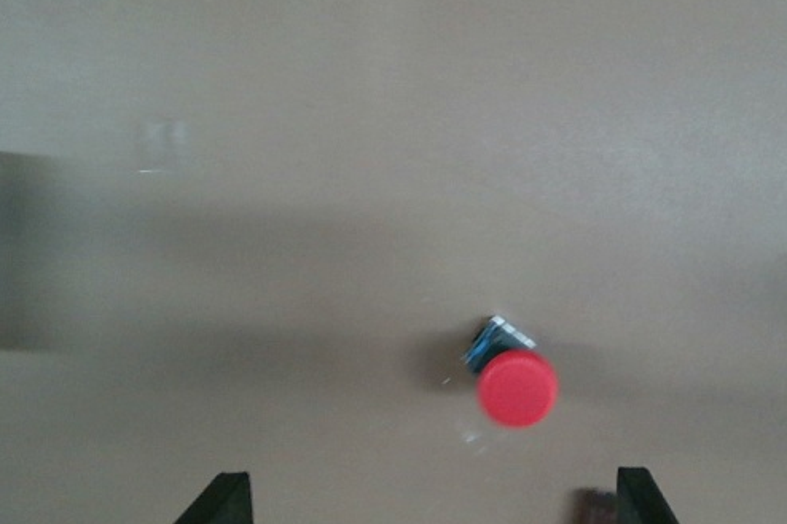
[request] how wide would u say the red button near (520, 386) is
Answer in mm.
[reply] 41 millimeters
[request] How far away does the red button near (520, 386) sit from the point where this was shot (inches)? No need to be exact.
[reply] That's 12 inches.
